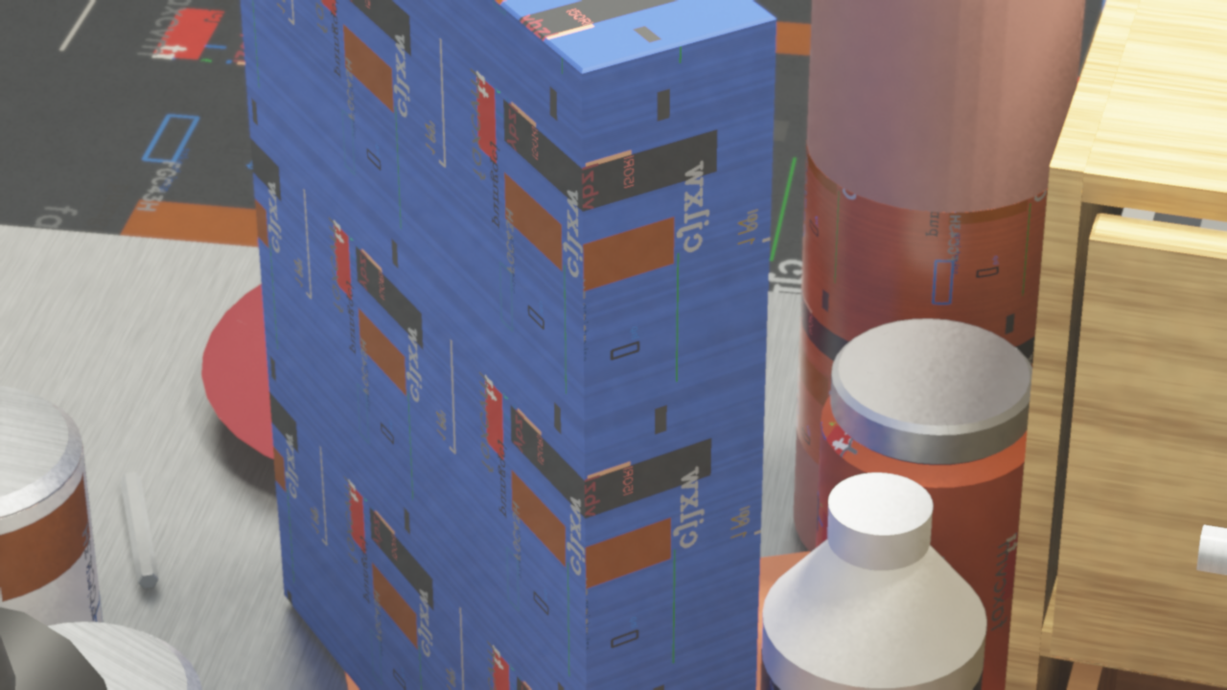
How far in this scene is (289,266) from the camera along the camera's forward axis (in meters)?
1.021

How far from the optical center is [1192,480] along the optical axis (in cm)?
81.0

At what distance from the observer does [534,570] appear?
91.4 centimetres

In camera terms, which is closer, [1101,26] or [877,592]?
[1101,26]

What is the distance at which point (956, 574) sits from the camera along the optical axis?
0.958 m

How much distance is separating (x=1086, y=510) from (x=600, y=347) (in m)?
0.133

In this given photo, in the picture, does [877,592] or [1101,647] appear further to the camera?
[877,592]

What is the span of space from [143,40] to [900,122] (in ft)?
6.040

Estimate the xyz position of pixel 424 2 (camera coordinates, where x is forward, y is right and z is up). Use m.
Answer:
(0.869, -0.051, 0.093)

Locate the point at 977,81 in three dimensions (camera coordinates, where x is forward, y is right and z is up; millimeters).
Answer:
(1011, 114, 83)

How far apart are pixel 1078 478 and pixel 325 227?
0.895 ft

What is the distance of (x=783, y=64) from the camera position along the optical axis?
9.012 ft

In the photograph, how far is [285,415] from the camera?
106.6 centimetres

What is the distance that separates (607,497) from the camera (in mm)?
872

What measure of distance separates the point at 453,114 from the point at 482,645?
0.588 ft

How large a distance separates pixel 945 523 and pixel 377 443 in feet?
0.587

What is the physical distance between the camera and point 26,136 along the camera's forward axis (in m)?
2.646

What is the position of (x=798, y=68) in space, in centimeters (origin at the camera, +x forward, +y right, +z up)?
(274.1, 15.8, 23.6)

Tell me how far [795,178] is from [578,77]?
1797 mm

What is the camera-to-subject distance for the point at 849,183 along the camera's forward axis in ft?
3.434

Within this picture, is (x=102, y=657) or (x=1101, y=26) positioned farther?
(x=102, y=657)
